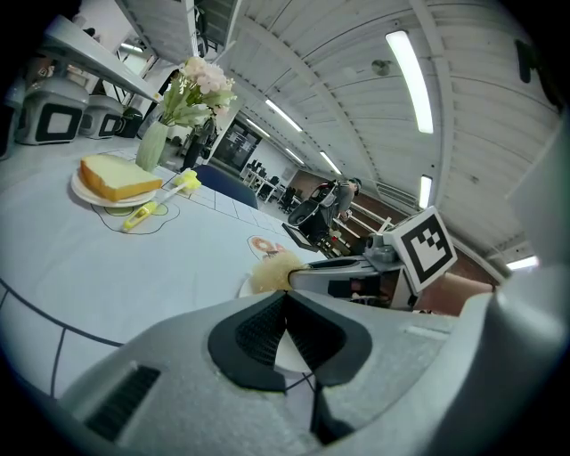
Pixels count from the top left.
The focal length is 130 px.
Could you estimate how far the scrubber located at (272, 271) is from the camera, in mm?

Around 177 mm.

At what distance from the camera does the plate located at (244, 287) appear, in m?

Roughly 0.159 m from the viewpoint.

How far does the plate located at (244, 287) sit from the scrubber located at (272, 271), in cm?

Best guess: 4.2 cm.

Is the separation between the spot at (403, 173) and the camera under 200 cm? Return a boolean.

false

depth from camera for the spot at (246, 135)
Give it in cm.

Its depth is about 420.1 cm.

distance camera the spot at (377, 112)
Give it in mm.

The spot at (377, 112) sits about 1613 mm away.

